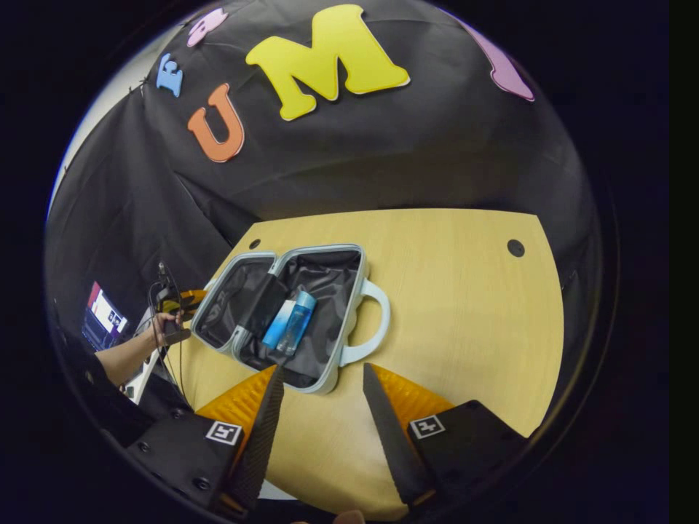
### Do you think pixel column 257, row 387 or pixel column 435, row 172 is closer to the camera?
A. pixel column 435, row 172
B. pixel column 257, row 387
B.

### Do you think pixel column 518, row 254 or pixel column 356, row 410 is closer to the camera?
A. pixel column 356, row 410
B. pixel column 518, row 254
A.

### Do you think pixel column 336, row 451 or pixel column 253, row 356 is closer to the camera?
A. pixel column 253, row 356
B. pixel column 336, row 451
B.

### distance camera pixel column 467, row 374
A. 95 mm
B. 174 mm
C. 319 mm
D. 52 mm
C.

